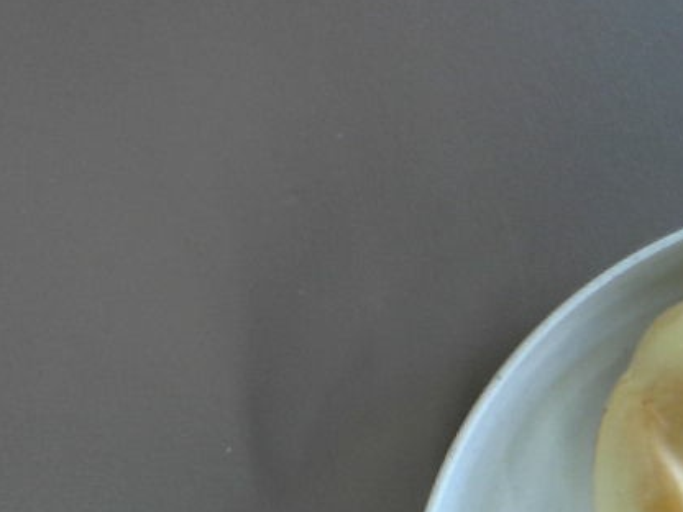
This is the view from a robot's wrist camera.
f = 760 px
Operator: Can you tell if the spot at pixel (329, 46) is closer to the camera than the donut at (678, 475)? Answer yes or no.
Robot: No
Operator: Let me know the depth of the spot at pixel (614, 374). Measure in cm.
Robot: 18.5 cm
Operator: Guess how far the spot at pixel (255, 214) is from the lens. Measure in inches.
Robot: 7.6 in
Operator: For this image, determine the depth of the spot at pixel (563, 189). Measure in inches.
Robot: 7.8 in
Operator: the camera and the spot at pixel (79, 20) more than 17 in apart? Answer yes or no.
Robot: No
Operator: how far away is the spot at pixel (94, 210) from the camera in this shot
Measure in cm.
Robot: 19.0 cm
